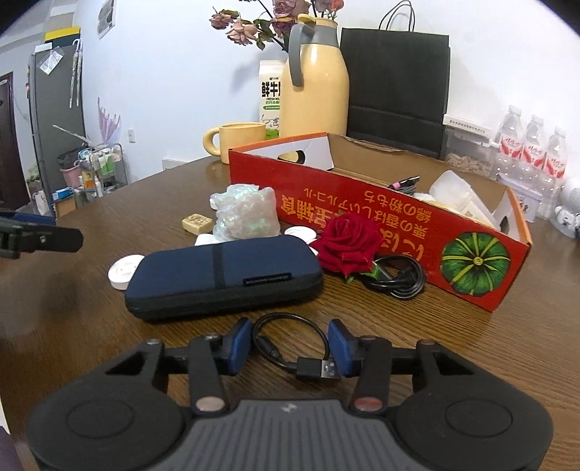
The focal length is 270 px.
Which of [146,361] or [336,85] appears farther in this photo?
[336,85]

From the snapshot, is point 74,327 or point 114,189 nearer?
point 74,327

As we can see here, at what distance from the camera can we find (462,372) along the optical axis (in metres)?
0.068

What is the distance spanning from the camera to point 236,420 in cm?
5.0

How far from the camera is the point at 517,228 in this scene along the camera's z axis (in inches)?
7.25

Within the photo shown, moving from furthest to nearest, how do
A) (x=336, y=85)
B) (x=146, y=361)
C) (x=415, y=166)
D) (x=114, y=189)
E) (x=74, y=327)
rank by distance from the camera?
(x=114, y=189)
(x=336, y=85)
(x=415, y=166)
(x=74, y=327)
(x=146, y=361)

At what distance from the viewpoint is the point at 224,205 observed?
220mm

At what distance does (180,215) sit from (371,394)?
12.20 inches

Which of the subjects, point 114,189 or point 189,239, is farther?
point 114,189

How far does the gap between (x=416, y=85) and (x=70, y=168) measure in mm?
2241

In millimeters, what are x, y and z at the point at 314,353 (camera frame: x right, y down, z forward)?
(15, 57, 160)

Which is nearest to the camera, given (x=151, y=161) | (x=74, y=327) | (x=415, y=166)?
(x=74, y=327)

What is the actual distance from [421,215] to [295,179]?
0.411 ft

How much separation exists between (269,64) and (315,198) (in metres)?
0.506

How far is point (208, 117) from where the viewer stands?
3.015ft

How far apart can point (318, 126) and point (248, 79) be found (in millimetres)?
499

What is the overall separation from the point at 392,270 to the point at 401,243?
2.6 cm

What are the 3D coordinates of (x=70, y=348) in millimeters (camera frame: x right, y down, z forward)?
(-163, 64, 141)

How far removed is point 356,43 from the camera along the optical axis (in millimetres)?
438

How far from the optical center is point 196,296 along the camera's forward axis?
0.527ft

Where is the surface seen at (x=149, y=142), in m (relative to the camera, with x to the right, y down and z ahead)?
(-0.772, -0.655, 1.220)

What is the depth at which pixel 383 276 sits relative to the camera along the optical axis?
201 mm

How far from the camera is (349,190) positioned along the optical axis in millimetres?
225
